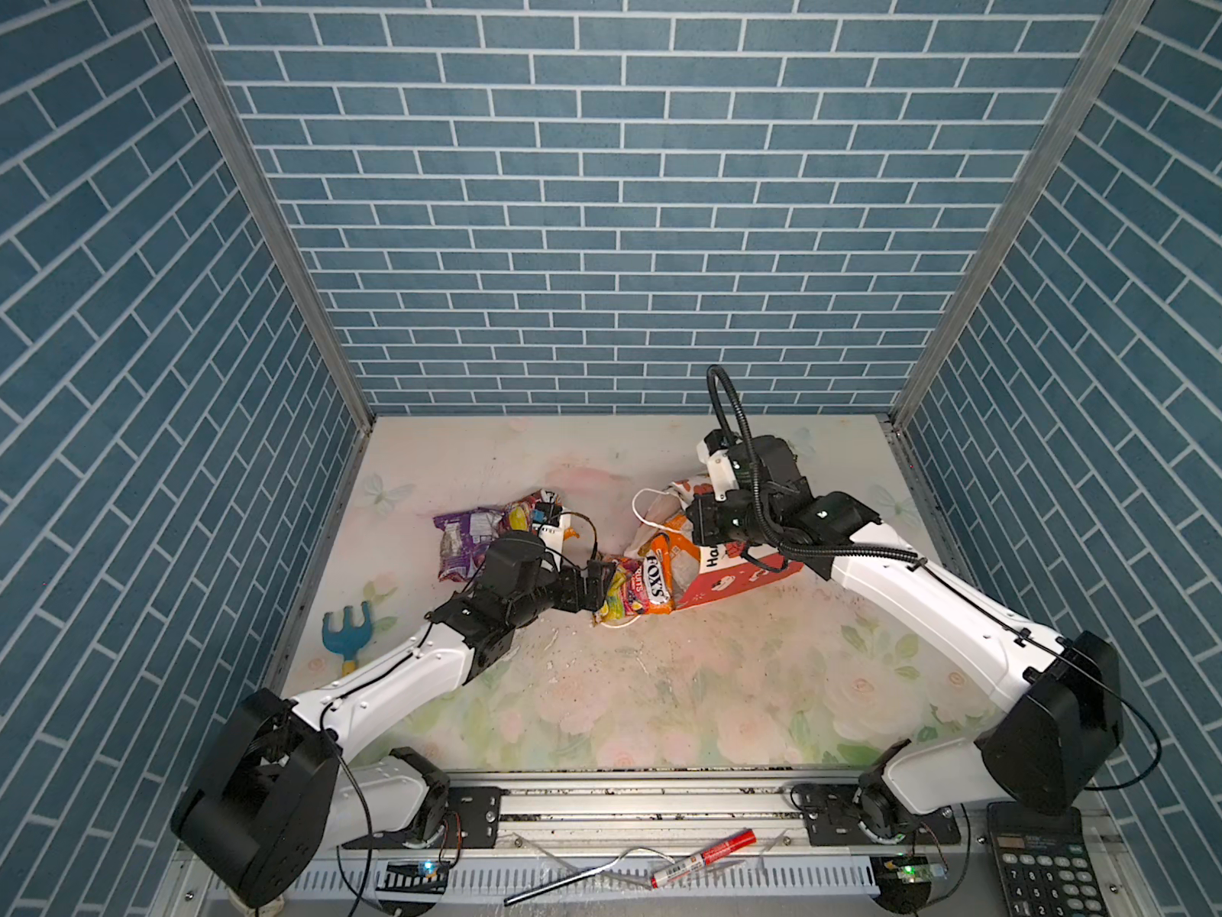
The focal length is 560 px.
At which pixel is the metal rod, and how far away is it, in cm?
(593, 870), 70.4 cm
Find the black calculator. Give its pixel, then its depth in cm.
(1029, 888), 68.6 cm
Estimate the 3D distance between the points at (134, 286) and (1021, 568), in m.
1.326
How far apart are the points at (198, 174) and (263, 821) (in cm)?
83.9
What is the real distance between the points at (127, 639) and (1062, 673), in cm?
96.2
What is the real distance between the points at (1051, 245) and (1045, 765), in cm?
79.2
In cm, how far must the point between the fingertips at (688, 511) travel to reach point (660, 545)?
16.1
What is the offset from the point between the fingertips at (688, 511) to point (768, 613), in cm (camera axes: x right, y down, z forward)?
15.3, 18.2, 12.7
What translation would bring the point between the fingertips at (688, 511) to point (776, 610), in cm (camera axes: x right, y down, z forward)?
16.7, 17.9, 13.1
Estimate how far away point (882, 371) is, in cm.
119.7
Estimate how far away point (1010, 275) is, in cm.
95.1
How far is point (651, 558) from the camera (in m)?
0.941
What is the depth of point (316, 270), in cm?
101.6
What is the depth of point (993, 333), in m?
0.990
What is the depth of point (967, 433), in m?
1.054
